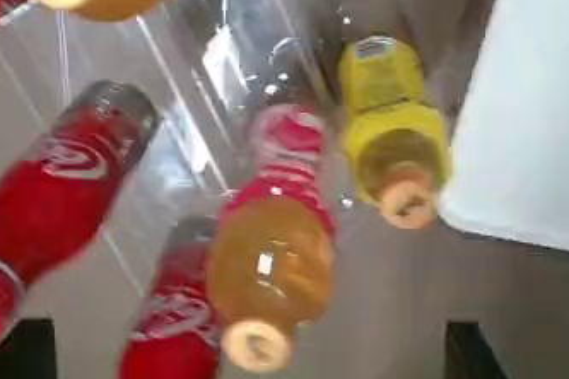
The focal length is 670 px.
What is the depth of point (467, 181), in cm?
57.2
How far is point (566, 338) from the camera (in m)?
0.630
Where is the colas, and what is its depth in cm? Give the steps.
Location: (31, 217)
Opposite edges: (2, 177), (79, 250)
Apparent span = √((79 - 2)² + (250 - 177)²) = 106 px
True span ≈ 4.8 cm
Distance = focal length · true span / apparent span = 670 · 4.8 / 106 = 30.3 cm
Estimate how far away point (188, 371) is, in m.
0.322
